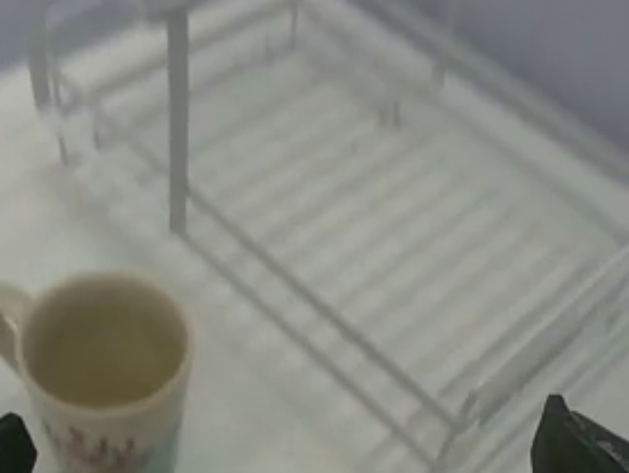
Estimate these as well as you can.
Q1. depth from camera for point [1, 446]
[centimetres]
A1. 13.6 centimetres

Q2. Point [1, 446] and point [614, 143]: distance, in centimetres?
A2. 78.2 centimetres

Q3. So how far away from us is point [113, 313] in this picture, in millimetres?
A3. 505 millimetres

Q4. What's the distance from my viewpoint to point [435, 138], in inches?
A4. 31.7 inches

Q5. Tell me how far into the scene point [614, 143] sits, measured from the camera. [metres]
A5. 0.838 metres

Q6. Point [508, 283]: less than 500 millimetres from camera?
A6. no

